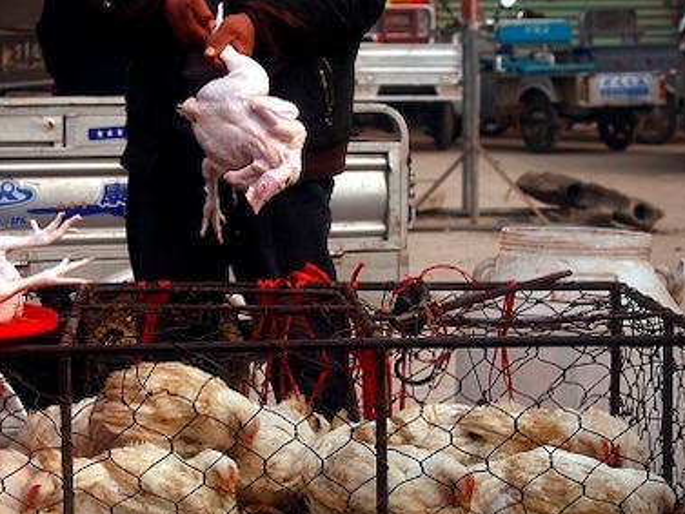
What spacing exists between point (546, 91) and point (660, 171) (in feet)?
6.50

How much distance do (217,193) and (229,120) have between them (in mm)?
281

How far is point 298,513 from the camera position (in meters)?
3.09

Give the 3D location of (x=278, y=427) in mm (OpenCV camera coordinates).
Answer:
(-114, 304, 3155)

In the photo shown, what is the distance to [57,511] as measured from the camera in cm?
283

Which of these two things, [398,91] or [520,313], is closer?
[520,313]

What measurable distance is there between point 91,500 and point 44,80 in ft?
22.5

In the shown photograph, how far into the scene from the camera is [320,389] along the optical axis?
3257 mm

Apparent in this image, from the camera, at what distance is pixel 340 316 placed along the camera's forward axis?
11.1ft

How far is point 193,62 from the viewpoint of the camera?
3.63m

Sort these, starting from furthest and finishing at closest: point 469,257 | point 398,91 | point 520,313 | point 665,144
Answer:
point 665,144 → point 398,91 → point 469,257 → point 520,313

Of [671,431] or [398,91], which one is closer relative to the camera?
[671,431]

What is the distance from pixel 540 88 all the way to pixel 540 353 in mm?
13182

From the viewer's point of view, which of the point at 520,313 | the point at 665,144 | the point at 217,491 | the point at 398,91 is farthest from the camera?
the point at 665,144

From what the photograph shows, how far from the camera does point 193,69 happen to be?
362 centimetres

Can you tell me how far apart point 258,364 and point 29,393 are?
1.75 ft

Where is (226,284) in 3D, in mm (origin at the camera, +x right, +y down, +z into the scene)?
(-221, 52, 3346)

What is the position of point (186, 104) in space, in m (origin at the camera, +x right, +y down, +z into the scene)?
(-0.29, -0.28, 3.25)

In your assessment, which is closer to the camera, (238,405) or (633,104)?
(238,405)

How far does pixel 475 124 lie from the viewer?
36.7 ft

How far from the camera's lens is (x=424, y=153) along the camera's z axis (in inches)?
679

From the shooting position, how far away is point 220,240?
3.48m

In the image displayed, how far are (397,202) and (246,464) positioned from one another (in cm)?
383
